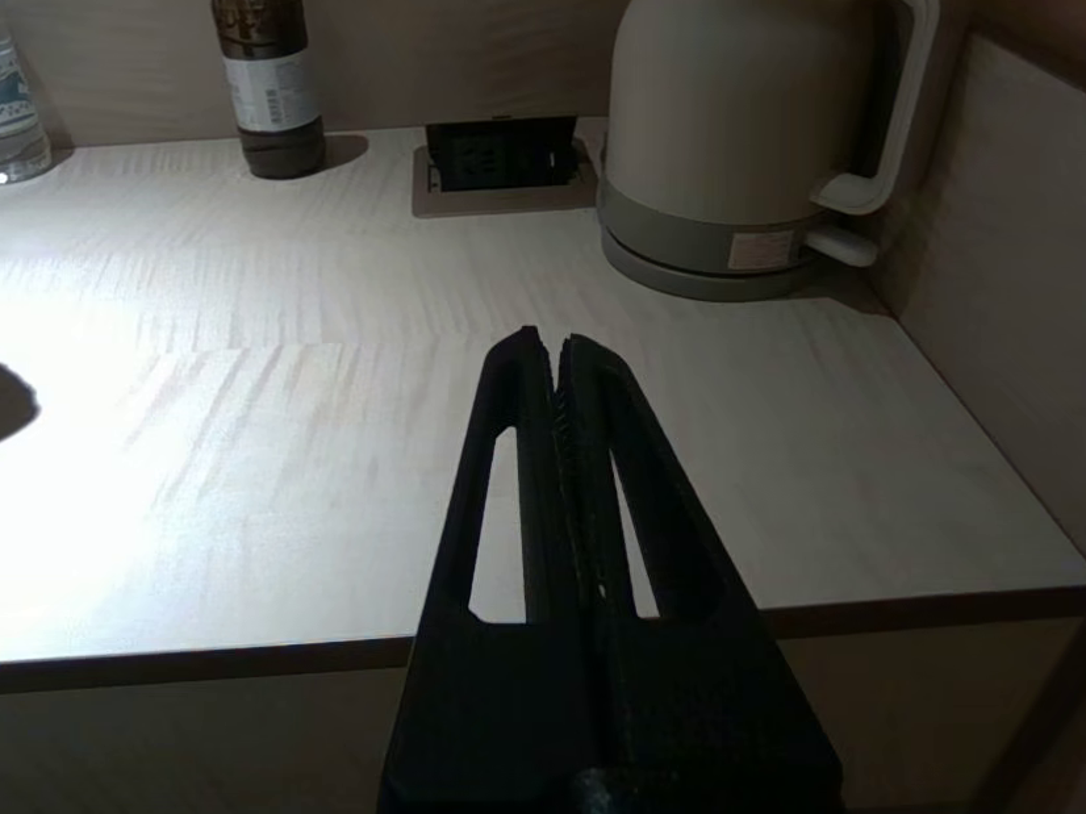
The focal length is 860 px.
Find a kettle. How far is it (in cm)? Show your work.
Pixel: (732, 196)
Edge pixels: (612, 92), (935, 126)
Size in pixels = sqrt((935 - 612)^2 + (126 - 92)^2) = 325 px
Actual size ≈ 16.9 cm
Distance from the camera = focal length * actual size / size in pixels = 860 * 16.9 / 325 = 44.7 cm
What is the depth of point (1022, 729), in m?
0.387
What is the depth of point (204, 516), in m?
0.376
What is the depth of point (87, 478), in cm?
39.7
